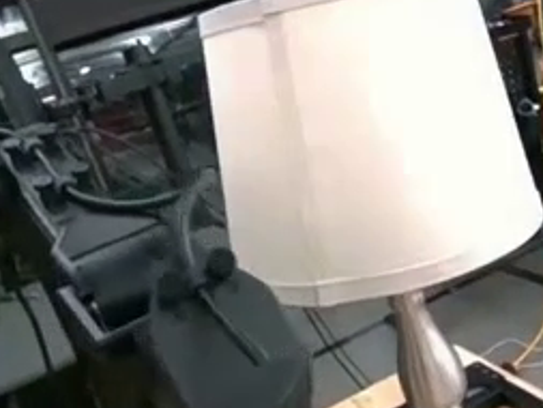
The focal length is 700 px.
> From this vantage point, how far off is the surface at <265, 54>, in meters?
Somewhere near 0.478 m.
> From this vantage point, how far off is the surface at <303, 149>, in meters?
Somewhere near 0.475 m.
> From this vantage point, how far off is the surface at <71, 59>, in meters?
Somewhere near 3.593 m.
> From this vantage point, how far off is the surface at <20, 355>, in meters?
Somewhere near 1.213 m.
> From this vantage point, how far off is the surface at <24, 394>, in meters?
Somewhere near 1.076 m.
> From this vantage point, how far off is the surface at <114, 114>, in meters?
Somewhere near 1.384 m.
